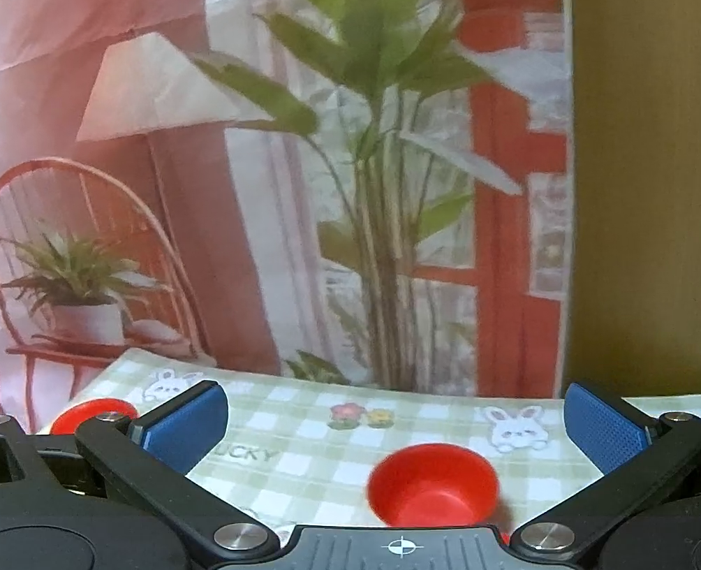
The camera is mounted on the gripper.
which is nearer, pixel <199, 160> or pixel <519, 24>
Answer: pixel <519, 24>
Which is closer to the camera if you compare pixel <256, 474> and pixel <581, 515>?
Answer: pixel <581, 515>
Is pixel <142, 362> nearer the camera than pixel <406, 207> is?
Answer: No
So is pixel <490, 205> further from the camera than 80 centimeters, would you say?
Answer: No
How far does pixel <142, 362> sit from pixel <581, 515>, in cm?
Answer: 80.9
